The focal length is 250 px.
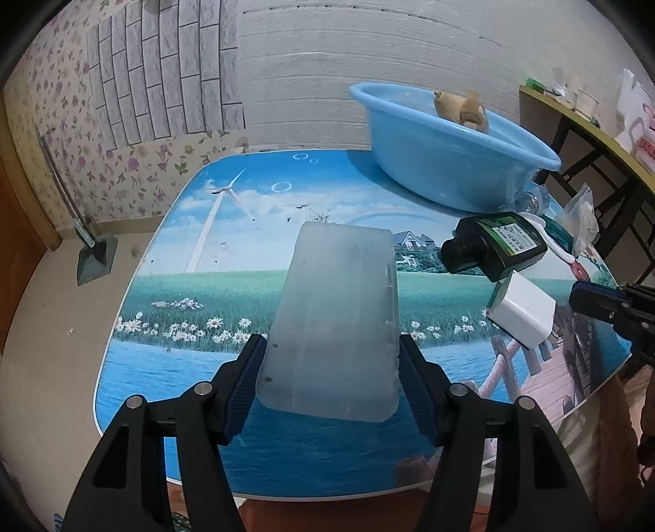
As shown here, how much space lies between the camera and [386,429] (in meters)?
0.106

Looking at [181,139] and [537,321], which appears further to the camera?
[181,139]

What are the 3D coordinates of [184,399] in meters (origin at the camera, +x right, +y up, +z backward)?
(-0.046, -0.040, -0.063)

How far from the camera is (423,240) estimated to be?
0.197 metres

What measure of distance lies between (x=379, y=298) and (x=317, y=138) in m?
0.742

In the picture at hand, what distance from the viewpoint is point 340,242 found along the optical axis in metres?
0.141

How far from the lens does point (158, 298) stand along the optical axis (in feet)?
0.496

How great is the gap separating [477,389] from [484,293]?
76 millimetres

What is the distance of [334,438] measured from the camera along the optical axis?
10.4cm

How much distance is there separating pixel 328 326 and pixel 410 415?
0.065m

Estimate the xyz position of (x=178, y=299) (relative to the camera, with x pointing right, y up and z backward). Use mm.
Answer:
(-105, -18, -152)

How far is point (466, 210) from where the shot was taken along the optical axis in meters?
0.220

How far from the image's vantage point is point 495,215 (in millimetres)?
196

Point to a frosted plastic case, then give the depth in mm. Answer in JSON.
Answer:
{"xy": [336, 311], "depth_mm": 114}

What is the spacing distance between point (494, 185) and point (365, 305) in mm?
172

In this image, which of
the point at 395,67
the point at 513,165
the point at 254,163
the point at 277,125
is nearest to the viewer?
the point at 513,165

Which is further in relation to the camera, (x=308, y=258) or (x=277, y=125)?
(x=277, y=125)

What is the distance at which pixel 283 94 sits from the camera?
59.4 cm
